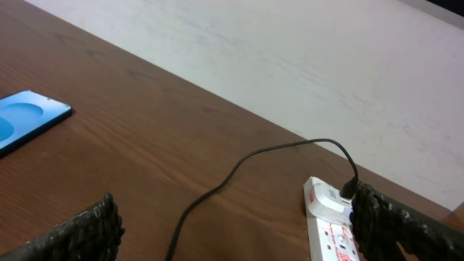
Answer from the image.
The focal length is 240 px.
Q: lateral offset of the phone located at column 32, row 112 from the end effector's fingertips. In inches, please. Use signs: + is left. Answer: 10.5
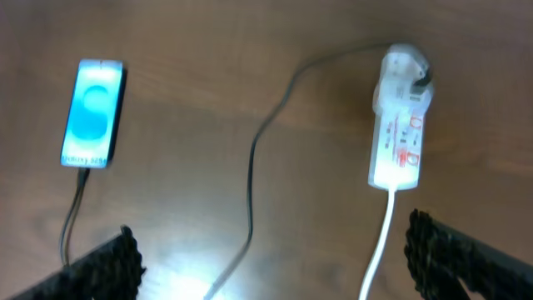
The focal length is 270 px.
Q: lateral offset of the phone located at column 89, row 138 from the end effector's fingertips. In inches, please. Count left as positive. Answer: 10.3
